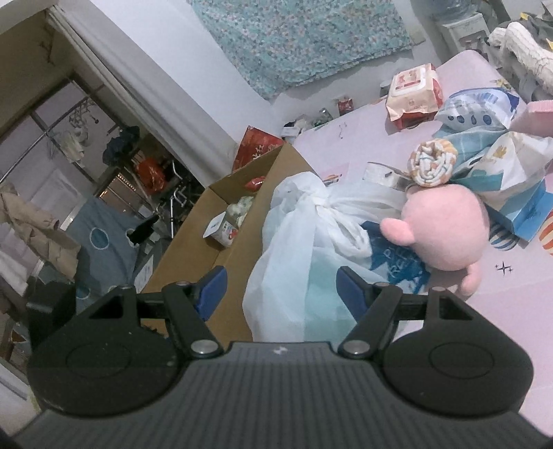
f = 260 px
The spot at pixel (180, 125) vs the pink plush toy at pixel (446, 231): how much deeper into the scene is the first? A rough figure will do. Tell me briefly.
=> 59 inches, approximately.
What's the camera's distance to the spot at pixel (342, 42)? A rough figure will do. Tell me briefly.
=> Estimated at 53 inches.
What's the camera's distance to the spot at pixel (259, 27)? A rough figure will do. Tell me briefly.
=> About 55 inches.
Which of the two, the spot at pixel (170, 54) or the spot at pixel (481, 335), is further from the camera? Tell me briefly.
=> The spot at pixel (170, 54) is further.
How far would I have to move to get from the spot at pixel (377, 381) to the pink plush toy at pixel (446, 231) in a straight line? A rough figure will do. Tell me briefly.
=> They're about 7 inches apart.
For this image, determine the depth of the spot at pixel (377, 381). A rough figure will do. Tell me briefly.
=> About 2 inches from the camera.
